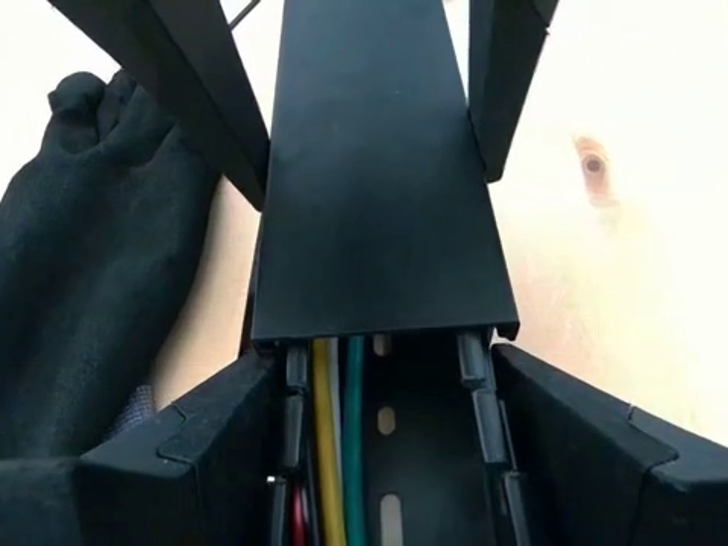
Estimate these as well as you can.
Question: Depth estimate for the point at (376, 426), please.
Answer: 0.12 metres.

Question: For my depth test, please say which of the point at (433, 433) and the point at (311, 329) is the farther object.
Answer: I'd go with the point at (433, 433).

Question: Figure out the depth difference between the point at (569, 99) and the closer point at (261, 458)
Answer: The point at (569, 99) is 0.10 metres farther back.

Question: If I'm looking through this camera, how far away is the point at (501, 125)?
Answer: I'd say 0.10 metres.

Question: How far back from the lens is the point at (543, 520)?
Answer: Its depth is about 0.08 metres.

Question: Please compute the straight-line distance between the point at (433, 433) and the point at (501, 125).
Answer: About 0.07 metres, straight-line.

